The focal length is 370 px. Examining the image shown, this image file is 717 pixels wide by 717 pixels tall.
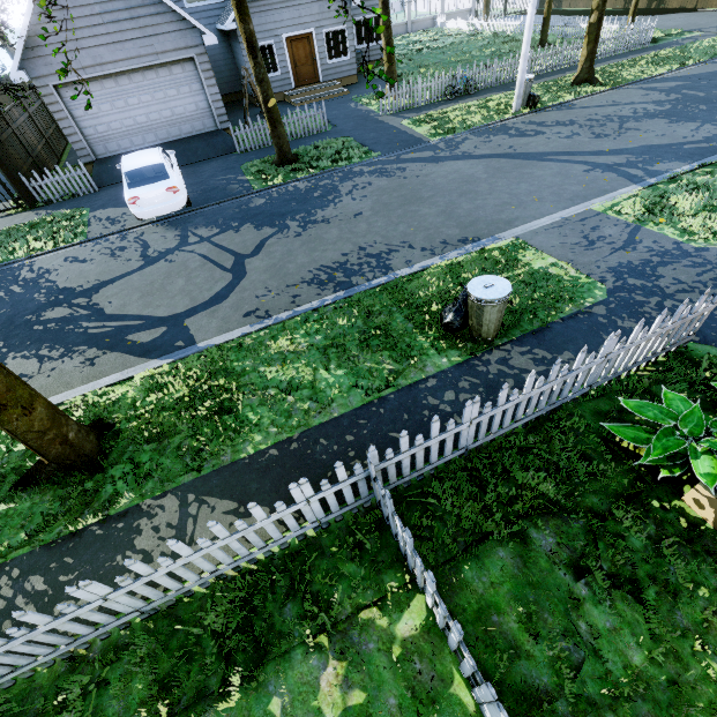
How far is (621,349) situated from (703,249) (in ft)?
15.3

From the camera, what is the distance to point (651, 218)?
8.23 meters

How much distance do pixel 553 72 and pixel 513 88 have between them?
10.4 ft

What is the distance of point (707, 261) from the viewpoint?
6895 millimetres

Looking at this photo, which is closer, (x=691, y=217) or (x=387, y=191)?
(x=691, y=217)

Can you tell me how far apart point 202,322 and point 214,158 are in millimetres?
10708

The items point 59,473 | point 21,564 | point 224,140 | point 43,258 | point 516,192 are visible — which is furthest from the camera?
point 224,140

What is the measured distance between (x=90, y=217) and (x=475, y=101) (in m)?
16.1

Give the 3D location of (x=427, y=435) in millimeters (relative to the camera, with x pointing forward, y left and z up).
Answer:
(5086, -958, -1068)

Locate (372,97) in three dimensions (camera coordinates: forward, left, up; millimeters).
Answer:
(18440, -694, 12955)

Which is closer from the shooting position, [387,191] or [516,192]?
[516,192]

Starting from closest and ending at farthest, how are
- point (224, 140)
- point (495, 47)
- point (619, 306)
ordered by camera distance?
point (619, 306)
point (224, 140)
point (495, 47)

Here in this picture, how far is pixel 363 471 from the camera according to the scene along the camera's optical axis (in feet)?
12.9

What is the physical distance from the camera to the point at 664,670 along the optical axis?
311 cm

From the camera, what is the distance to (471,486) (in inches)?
177

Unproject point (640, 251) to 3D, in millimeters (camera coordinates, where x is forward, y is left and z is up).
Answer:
(7413, -5676, 2163)

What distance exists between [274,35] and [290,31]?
0.86 meters

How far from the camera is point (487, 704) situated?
8.75 ft

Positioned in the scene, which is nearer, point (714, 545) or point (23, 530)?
point (714, 545)

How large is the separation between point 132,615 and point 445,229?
913cm

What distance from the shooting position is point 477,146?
12.9 metres

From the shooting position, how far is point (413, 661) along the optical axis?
130 inches

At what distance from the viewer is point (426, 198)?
10505 mm
